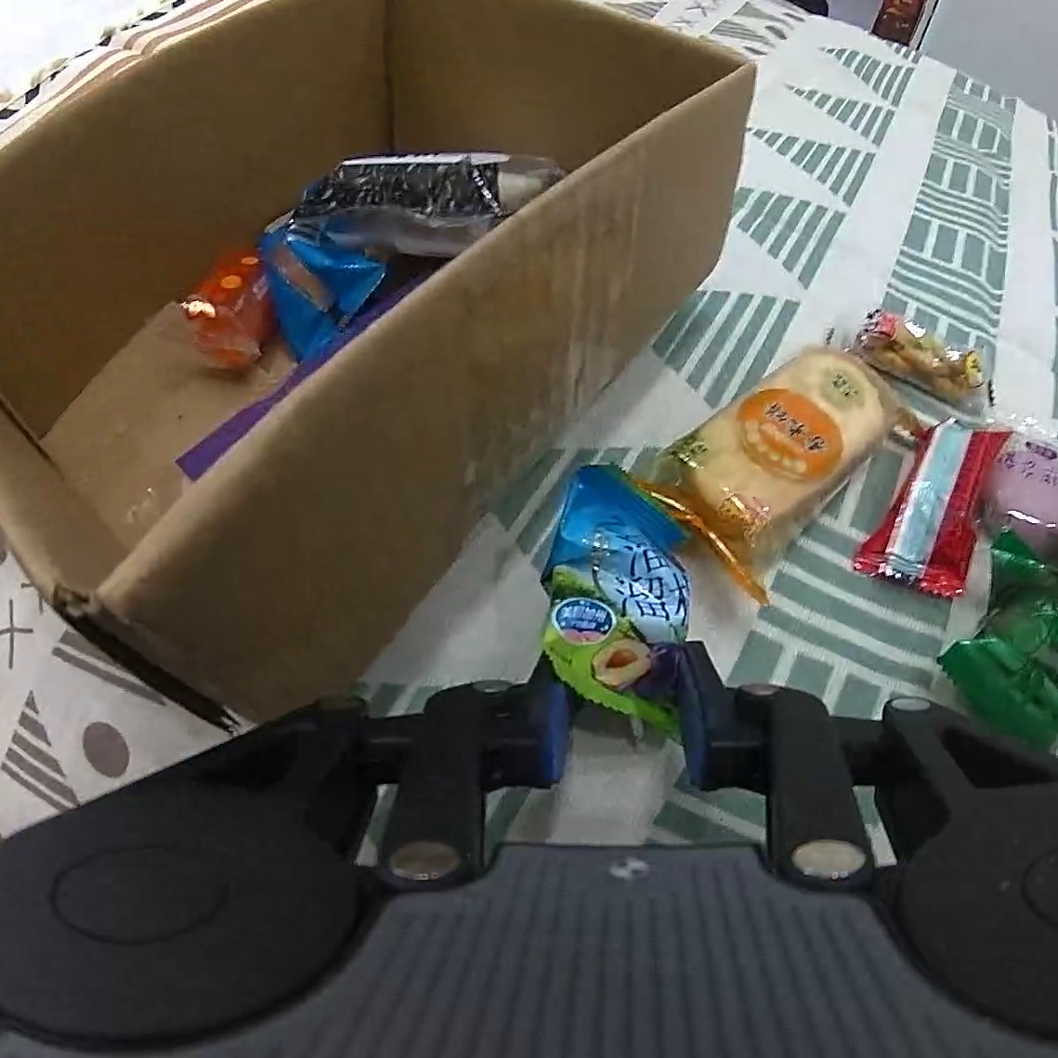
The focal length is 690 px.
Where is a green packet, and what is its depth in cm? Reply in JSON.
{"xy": [615, 629], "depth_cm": 13.0}
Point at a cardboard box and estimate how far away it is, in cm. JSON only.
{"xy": [280, 570], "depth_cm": 9.7}
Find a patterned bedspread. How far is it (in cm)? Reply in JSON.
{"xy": [899, 185], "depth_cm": 31.6}
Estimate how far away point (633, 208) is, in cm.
14.3
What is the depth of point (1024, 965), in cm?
4.0
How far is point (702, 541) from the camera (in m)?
0.172
